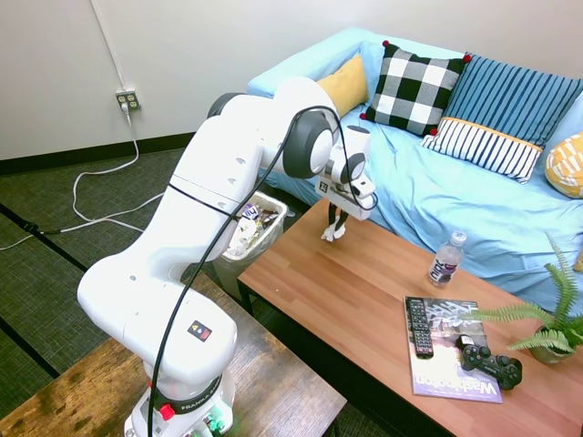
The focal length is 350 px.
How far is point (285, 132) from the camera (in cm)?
52.2
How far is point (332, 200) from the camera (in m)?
1.11
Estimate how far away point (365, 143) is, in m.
0.95
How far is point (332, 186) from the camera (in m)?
1.09
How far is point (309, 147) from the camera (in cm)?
51.2
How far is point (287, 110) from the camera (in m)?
0.54
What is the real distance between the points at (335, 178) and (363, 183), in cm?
13.0
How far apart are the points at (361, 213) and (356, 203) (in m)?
0.03
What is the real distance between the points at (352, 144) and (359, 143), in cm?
2.2
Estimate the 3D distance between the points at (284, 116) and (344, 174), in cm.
40.0
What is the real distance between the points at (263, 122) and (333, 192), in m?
0.59
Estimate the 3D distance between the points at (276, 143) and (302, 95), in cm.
12.7
